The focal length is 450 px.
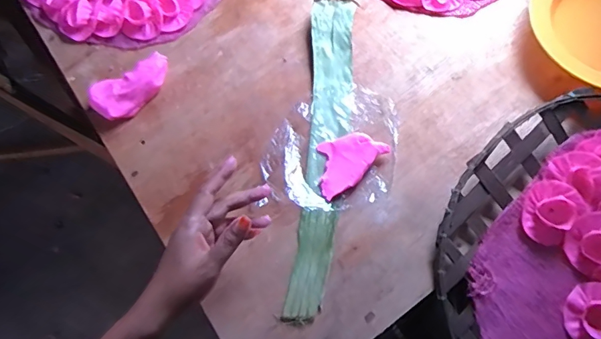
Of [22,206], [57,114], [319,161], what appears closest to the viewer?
[319,161]

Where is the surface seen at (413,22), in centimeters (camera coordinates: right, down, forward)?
(15.5, -20.2, 60.4)

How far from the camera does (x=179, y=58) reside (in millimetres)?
625

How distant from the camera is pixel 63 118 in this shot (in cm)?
118.8

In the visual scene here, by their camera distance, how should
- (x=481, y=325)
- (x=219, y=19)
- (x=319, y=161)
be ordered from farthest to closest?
(x=219, y=19) > (x=319, y=161) > (x=481, y=325)

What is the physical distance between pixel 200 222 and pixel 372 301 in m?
0.210

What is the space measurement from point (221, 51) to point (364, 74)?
0.658ft

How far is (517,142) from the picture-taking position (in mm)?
494

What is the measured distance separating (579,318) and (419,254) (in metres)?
0.185

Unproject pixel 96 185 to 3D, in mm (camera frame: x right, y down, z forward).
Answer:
(-683, 55, 1540)

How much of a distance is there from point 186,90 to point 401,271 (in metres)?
0.363

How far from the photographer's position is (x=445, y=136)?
547 mm

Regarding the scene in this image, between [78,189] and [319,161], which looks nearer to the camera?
[319,161]

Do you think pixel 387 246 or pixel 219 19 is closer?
pixel 387 246

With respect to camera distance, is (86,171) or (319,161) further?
(86,171)

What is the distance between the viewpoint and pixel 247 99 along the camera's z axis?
596 mm

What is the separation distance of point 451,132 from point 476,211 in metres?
0.105

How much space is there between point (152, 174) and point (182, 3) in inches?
9.79

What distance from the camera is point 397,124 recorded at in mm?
560

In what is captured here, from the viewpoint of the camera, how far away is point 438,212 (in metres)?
0.516

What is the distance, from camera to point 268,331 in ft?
1.638

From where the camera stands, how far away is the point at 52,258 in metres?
1.554

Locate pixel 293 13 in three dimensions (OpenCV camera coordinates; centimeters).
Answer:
(-1.0, -22.1, 63.1)
